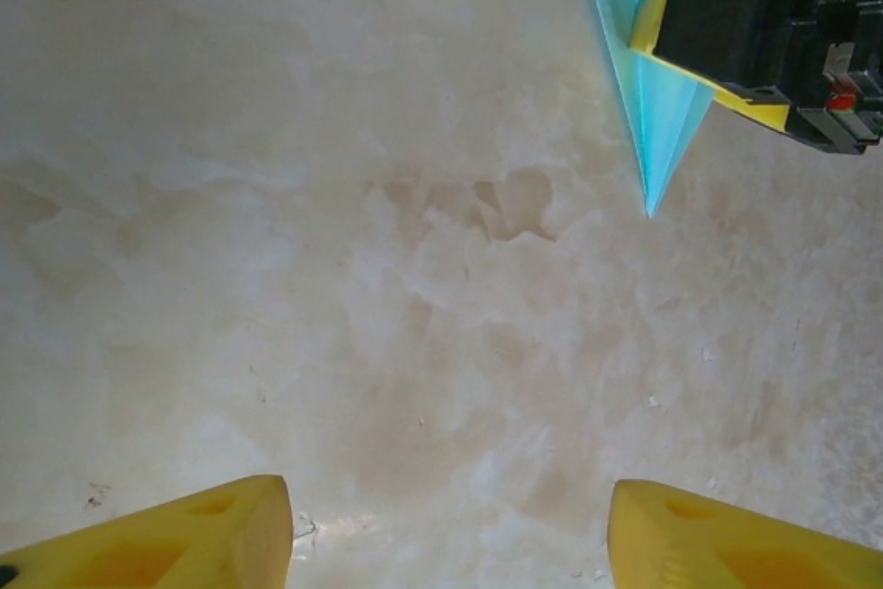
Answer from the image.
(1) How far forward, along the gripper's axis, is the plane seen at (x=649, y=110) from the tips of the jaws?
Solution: 19.4 cm
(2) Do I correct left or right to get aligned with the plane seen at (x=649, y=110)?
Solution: right
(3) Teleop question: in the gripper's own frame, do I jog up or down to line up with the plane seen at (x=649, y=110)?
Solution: up
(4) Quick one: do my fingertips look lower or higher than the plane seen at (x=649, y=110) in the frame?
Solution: lower
